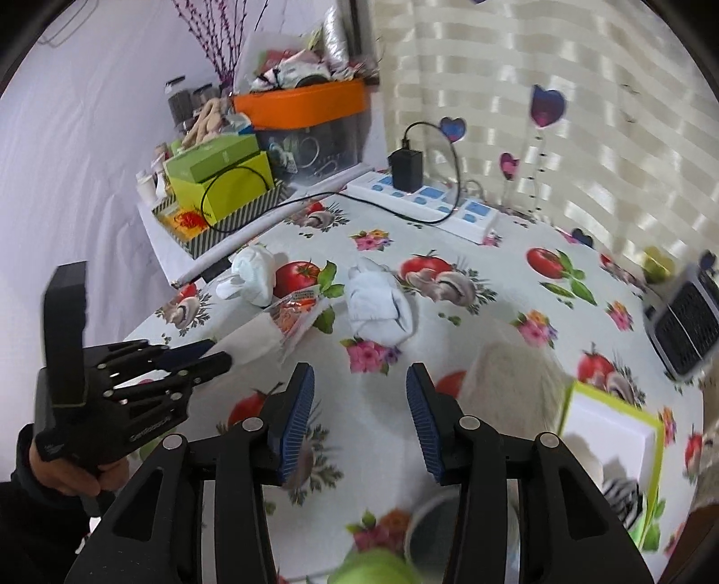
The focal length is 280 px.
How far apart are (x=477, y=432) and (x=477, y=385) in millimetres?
119

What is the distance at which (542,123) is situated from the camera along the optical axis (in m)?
0.265

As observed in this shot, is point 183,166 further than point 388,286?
Yes

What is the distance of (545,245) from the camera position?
1.163 ft

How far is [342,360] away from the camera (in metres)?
0.262

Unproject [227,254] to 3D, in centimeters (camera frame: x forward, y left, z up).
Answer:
(43.6, 22.6, 8.0)

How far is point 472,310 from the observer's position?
11.29 inches

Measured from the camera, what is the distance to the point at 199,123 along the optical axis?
599mm

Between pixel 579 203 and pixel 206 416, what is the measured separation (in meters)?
0.571

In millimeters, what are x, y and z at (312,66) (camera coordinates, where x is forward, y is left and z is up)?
(381, 86, 449)

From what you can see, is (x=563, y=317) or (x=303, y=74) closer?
(x=563, y=317)

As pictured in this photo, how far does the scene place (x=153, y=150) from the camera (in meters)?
0.674

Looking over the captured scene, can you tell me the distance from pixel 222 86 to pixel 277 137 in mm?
607

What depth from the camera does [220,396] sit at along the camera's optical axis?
0.799ft

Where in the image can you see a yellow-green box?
[611,427]

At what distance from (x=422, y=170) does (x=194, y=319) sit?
410 mm

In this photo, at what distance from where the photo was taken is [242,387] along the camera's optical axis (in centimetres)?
25.0

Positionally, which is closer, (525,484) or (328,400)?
(525,484)
